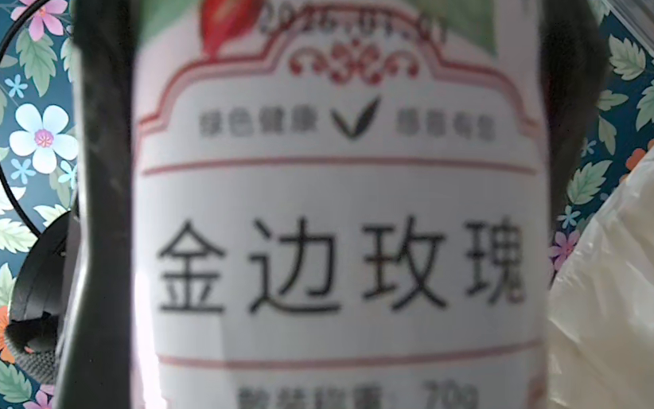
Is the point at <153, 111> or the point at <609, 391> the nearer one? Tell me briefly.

Looks like the point at <153, 111>.

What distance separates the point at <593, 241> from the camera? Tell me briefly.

276 mm.

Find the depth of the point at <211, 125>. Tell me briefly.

It's about 54 mm away.

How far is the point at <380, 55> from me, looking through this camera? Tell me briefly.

The depth is 54 mm.

